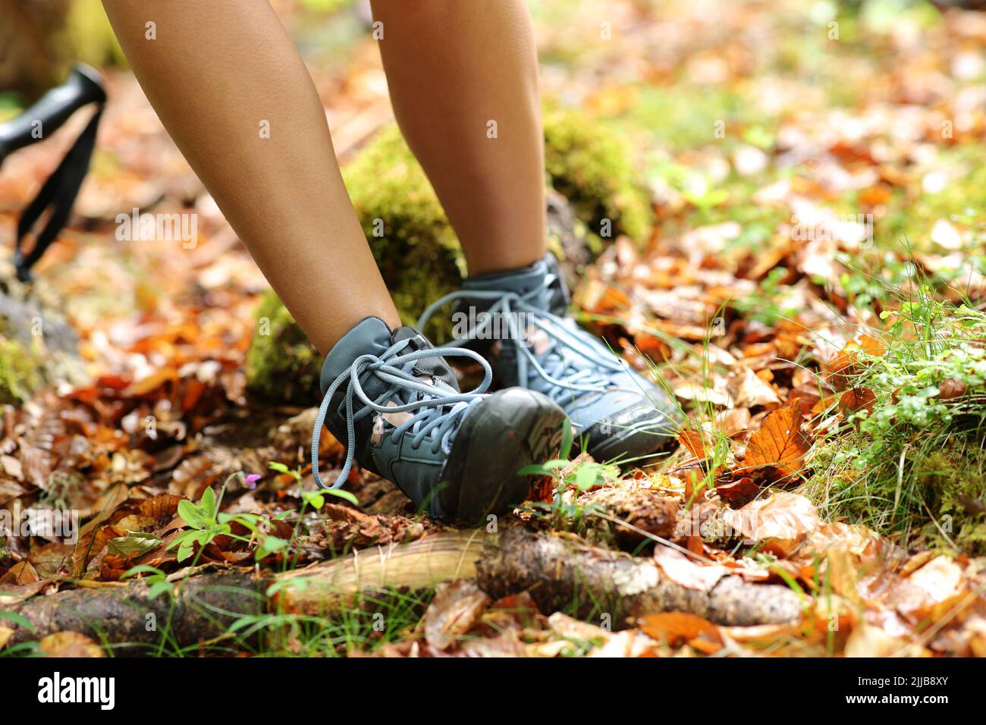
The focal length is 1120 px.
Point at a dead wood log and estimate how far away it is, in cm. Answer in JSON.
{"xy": [618, 585], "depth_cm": 85.3}
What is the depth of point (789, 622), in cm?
80.9
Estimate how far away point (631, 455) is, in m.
1.001
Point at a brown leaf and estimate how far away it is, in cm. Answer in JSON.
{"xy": [775, 521], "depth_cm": 88.4}
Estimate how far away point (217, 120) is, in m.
0.865
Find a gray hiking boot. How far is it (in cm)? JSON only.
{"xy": [560, 360], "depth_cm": 107.6}
